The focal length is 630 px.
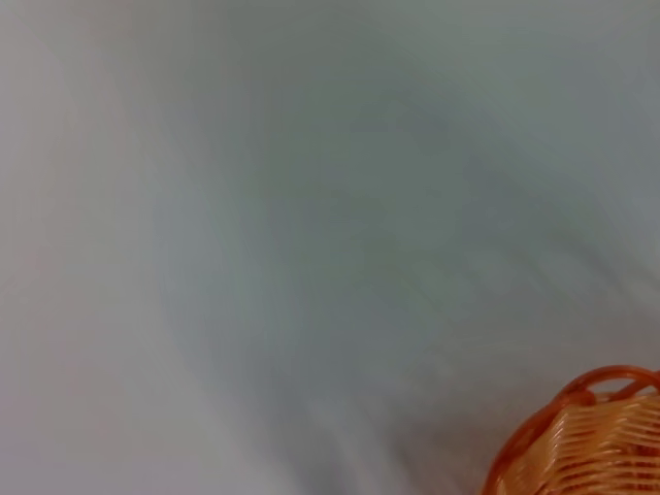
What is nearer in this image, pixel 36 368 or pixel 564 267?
pixel 36 368

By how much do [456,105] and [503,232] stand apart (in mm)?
55

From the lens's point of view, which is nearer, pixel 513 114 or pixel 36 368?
pixel 36 368

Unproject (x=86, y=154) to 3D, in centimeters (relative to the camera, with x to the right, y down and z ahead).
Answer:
(-8.2, -3.3, 21.8)

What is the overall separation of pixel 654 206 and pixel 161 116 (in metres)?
0.199

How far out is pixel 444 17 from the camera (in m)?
0.266

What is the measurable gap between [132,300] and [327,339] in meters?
0.067

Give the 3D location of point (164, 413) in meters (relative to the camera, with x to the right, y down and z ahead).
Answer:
(-0.050, 0.052, 0.200)

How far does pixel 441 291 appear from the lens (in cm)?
23.1

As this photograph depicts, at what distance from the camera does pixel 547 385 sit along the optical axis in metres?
0.229

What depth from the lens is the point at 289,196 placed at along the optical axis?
229mm

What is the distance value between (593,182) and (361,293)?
4.35 inches

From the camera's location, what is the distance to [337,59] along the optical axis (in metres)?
0.250

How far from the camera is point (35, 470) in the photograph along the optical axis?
0.189 meters

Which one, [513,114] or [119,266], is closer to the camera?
[119,266]

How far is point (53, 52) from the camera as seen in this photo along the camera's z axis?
0.742ft

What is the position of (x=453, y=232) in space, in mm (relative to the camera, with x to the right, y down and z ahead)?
(49, -7, 239)

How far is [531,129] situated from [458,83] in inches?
1.40

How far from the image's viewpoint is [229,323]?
8.36 inches

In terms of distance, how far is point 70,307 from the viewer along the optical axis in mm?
203

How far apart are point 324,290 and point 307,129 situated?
0.063 metres
